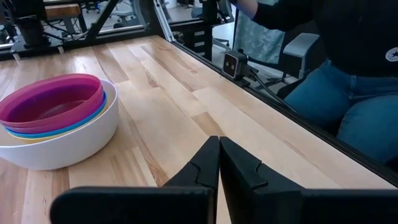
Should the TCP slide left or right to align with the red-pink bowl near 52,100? left
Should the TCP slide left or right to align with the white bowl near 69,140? left
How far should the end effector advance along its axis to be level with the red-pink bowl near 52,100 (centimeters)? 20 centimeters
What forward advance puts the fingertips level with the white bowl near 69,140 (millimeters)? 104 millimeters
